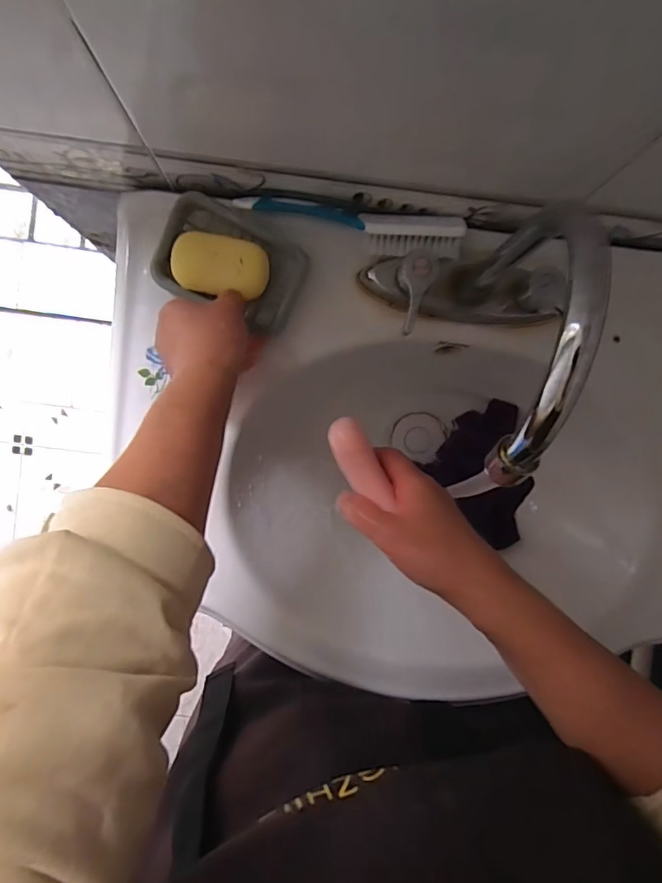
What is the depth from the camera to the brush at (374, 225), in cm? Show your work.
Edge pixels: (235, 205), (467, 229)
True size across the line of sight ~ 18.8 cm
Size in pixels = sqrt((467 - 235)**2 + (229 - 205)**2) = 233 px
Focal length ~ 510 px
Depth = focal length * true size / size in pixels = 510 * 18.8 / 233 = 41.2 cm
